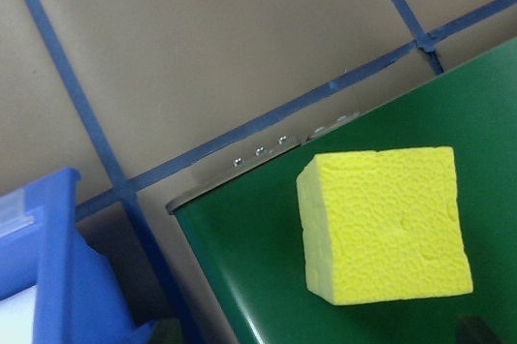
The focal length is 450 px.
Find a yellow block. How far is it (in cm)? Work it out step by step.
Position in the image: (379, 211)
Endpoints: (376, 152), (390, 299)
Apparent size = sqrt((390 - 376)^2 + (299 - 152)^2) = 148 px
Physical size: about 6.0 cm
Distance from the camera = focal length * physical size / apparent size = 450 * 6.0 / 148 = 18.2 cm
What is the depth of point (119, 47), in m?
0.32
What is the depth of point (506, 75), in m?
0.26
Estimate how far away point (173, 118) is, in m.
0.31
